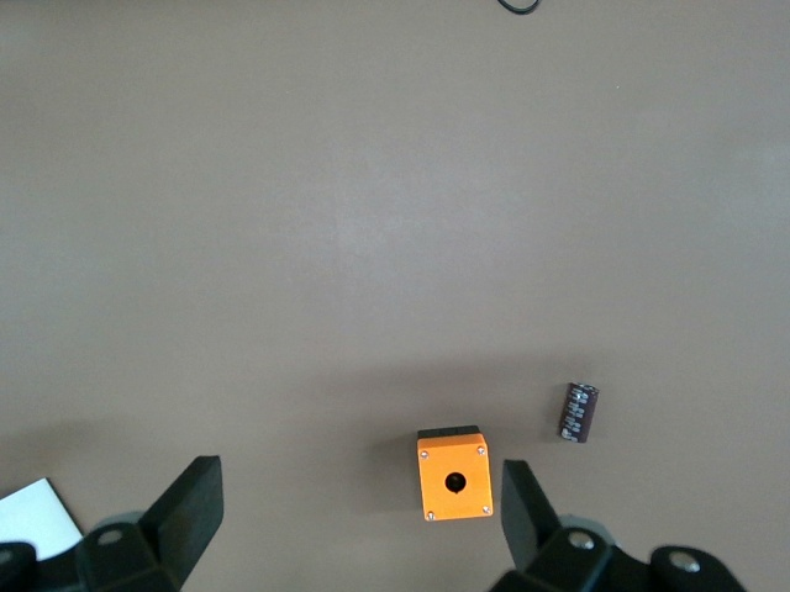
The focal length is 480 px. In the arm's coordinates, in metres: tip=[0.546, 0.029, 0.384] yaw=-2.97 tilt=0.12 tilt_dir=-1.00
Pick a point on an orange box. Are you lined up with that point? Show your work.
Orange box: pixel (451, 453)
Where the gripper would land: (401, 346)
Offset right in the image ≈ 0.053 m
Offset up in the image ≈ -0.107 m
Image right, in the arm's axes = (cos(yaw), sin(yaw)) = (cos(-2.97), sin(-2.97)) = (-0.985, -0.171)
Image up, in the arm's axes = (-sin(yaw), cos(yaw)) = (0.171, -0.985)
Move = offset right × image right + offset up × image up = 0.053 × (-0.985, -0.171) + (-0.107) × (0.171, -0.985) = (-0.071, 0.096) m
Target = tip + move = (0.546, 0.029) + (-0.071, 0.096) = (0.475, 0.125) m
Distance to move = √((-0.071)² + 0.096²) = 0.119 m
Lined up (within 0.02 m)? 0.119 ≥ 0.02, so no
